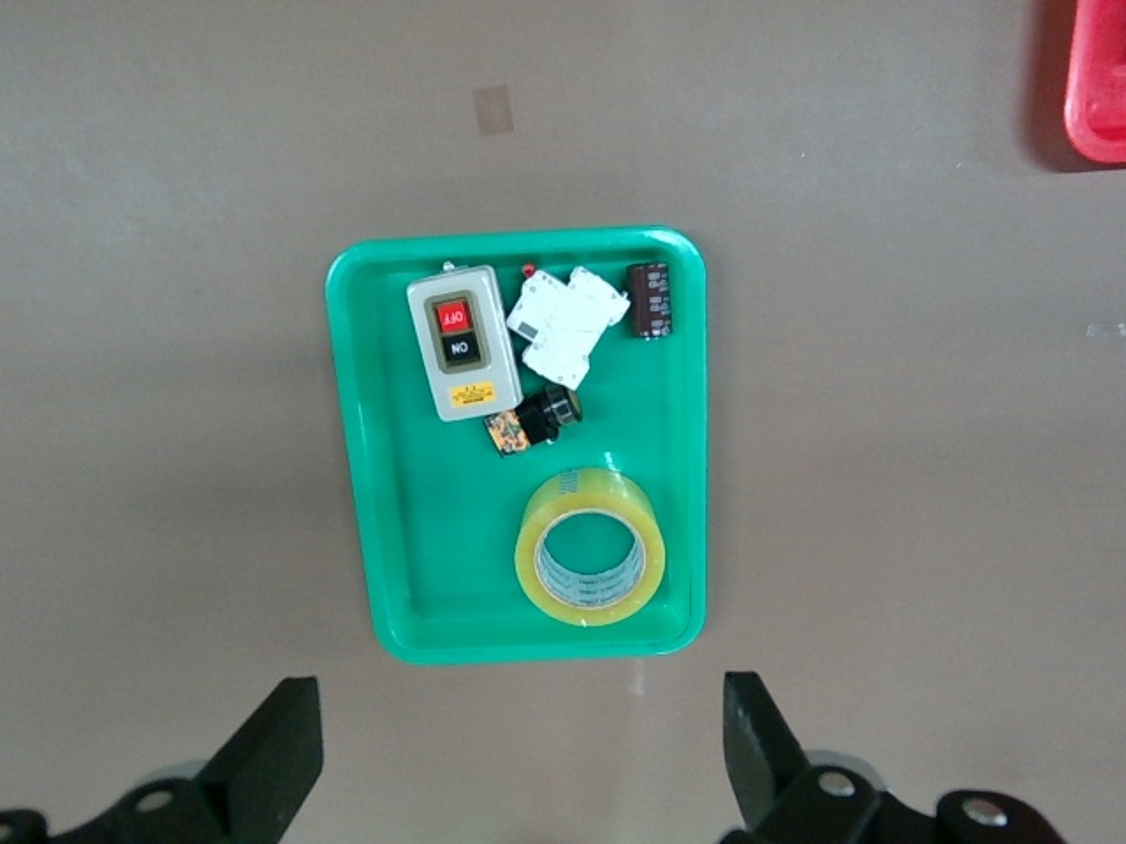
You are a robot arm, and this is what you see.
Query: In terms of actual size, which is smaller: the tape or the green tray at 447,598?
Result: the tape
Query: What displacement of the green tray at 447,598, in camera-frame left/right, up/down and forward/back, would make it coincide with the tape at 607,596? A rough figure will do.
Result: 13 cm to the right / 1 cm up / 4 cm back
